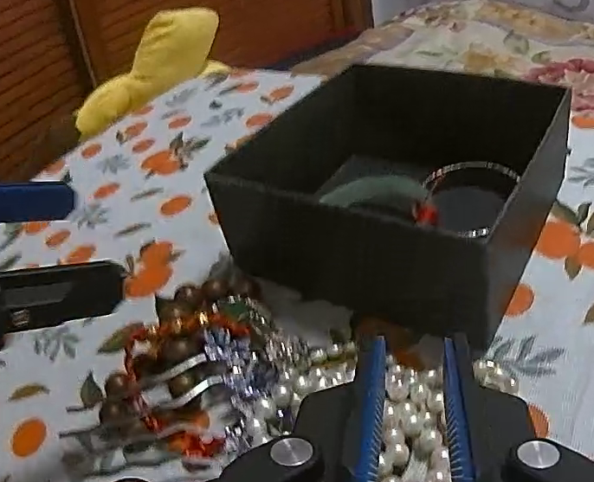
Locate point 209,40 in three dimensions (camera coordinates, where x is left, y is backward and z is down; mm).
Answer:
(129, -688, -269)

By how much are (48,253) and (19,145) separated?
63.1 centimetres

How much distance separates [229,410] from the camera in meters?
0.201

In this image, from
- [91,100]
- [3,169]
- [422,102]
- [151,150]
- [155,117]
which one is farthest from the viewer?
[3,169]

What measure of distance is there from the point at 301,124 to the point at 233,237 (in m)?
0.073

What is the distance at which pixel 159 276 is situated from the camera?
10.88 inches

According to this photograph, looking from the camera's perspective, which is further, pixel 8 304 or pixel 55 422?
pixel 55 422

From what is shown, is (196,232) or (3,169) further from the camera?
(3,169)

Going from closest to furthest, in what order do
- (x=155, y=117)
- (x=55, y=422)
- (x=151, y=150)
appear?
(x=55, y=422), (x=151, y=150), (x=155, y=117)

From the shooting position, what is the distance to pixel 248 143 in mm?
246

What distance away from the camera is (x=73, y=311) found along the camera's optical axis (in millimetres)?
161

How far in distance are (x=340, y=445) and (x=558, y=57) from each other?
1.241m

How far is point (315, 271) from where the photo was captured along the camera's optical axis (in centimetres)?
22.3

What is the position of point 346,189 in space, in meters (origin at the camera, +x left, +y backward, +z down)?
(-0.025, -0.274, -0.026)

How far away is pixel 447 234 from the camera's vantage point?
0.539 ft

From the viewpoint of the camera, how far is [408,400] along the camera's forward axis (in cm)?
17.5

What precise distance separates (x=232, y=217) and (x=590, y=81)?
101.0 centimetres

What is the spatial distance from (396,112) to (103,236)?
19.4 centimetres

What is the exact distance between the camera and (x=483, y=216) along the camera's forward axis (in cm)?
25.4

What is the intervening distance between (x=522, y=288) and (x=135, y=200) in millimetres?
249

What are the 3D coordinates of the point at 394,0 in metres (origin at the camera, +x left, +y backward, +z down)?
(-0.406, -2.219, -1.091)

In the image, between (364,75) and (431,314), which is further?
(364,75)

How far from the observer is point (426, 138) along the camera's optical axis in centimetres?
29.0
